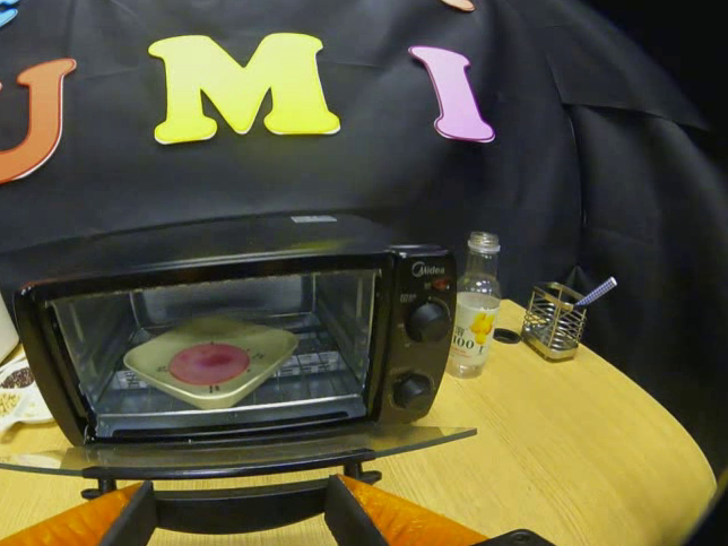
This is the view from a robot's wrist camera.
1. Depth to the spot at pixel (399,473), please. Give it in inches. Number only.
11
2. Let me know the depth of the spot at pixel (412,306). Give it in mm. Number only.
267
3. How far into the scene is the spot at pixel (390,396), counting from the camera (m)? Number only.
0.29
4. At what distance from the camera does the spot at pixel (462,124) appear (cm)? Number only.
76
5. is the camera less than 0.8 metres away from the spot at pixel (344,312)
Yes.
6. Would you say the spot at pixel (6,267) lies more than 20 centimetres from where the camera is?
Yes.
